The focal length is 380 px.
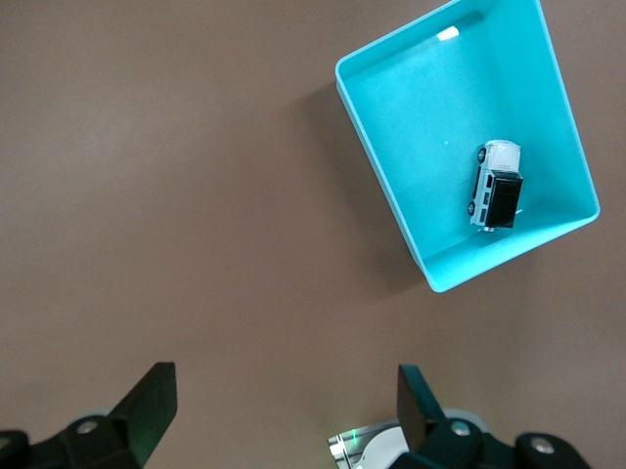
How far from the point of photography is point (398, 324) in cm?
62.5

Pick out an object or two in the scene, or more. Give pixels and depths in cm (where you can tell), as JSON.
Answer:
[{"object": "white jeep toy", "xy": [497, 184], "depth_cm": 52.5}, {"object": "turquoise bin", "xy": [390, 186]}]

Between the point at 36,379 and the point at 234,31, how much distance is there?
0.627m

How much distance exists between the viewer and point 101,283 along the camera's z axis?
0.581 m

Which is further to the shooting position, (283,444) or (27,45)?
(283,444)

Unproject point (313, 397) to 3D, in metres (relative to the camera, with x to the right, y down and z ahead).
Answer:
(-0.003, 0.278, 0.650)

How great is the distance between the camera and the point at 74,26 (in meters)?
0.495

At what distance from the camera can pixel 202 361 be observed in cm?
62.2

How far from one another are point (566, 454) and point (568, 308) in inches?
25.93

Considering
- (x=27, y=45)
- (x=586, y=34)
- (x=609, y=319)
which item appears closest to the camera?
(x=27, y=45)

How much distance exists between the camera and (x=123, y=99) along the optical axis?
52.0 cm

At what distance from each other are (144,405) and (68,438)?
24 mm

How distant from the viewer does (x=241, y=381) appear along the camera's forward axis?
635mm

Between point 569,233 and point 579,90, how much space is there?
21.7 centimetres

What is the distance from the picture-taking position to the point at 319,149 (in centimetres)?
55.0

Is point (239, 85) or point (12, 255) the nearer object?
point (239, 85)

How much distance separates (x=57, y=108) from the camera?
1.699 feet

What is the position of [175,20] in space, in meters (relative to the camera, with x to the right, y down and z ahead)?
(-0.186, -0.288, 0.499)
